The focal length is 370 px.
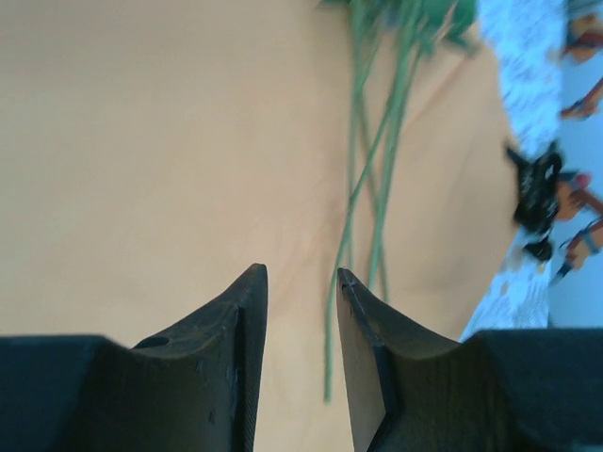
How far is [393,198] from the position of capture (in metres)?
0.406

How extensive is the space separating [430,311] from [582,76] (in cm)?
54.0

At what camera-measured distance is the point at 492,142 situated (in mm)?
508

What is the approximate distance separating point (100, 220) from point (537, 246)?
60.8 cm

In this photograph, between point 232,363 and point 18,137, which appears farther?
point 18,137

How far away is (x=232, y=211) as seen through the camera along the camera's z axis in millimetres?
301

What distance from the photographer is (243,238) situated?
1.013ft

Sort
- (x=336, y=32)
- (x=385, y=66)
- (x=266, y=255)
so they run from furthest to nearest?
(x=385, y=66) → (x=336, y=32) → (x=266, y=255)

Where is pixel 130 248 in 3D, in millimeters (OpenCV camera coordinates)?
(-119, 15, 261)

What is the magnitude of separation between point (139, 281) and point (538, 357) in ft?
0.890

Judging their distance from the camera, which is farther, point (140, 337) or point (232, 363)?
point (140, 337)

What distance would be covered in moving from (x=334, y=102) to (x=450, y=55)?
7.77 inches

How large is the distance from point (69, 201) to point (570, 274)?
31.34 inches

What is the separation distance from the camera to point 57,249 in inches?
9.30

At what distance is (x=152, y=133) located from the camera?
263 mm

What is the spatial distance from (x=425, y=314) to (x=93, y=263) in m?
0.370

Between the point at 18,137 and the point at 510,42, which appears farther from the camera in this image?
the point at 510,42

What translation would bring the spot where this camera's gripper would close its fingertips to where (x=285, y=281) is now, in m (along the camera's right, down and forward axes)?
(-0.013, 0.031, 0.186)

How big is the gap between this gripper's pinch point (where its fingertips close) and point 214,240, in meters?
0.161

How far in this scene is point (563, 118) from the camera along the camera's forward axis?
2.217ft

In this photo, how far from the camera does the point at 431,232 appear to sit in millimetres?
448

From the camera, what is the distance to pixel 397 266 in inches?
16.47

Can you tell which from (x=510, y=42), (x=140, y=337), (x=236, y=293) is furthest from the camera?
(x=510, y=42)

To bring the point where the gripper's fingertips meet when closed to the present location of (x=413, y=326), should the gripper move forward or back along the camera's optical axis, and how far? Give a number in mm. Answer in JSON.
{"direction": "back", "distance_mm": 63}

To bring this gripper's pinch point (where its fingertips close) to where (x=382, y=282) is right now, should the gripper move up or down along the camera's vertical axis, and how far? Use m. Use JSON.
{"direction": "down", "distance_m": 0.042}

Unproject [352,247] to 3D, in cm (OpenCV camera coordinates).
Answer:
(5.6, 2.1, 37.8)

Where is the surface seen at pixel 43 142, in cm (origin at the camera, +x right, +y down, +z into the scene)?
(-15.8, -5.2, 22.8)
